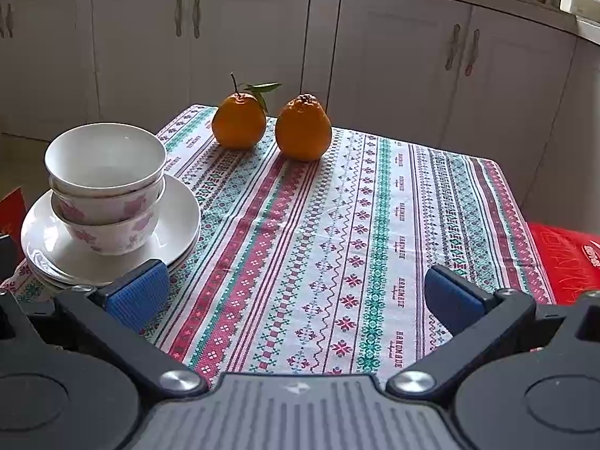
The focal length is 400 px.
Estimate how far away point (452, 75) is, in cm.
111.5
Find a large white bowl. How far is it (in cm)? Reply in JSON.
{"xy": [96, 160], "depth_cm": 34.4}
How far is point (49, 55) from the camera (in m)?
1.256
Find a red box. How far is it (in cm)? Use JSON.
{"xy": [579, 256], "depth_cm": 44.5}
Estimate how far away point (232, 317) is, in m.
0.328
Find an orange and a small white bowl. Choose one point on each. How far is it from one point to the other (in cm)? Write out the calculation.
Orange: at (304, 129), depth ≈ 54.2 cm
Small white bowl: at (78, 208), depth ≈ 28.9 cm
Gap in the image plane ≈ 20.8 cm
Depth gap = 54.2 - 28.9 = 25.3 cm
Straight-line distance = sqrt(gap in the image plane^2 + depth gap^2) = sqrt(20.8^2 + 25.3^2) = 32.8 cm
